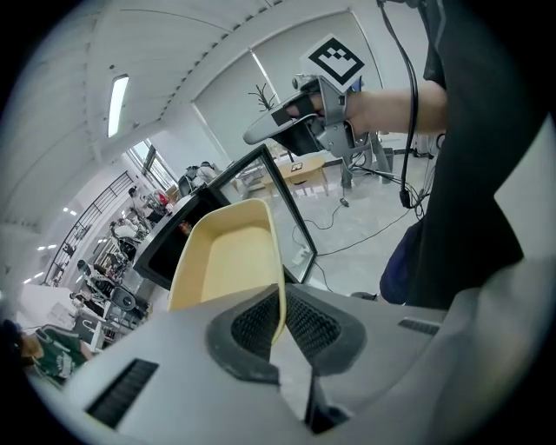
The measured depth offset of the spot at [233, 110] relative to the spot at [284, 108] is 6.5 ft.
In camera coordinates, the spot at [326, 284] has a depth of 3.2 ft.
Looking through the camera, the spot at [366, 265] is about 3.0 ft away.
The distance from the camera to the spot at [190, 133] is 7.9 ft.
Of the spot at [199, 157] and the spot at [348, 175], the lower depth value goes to the spot at [348, 175].
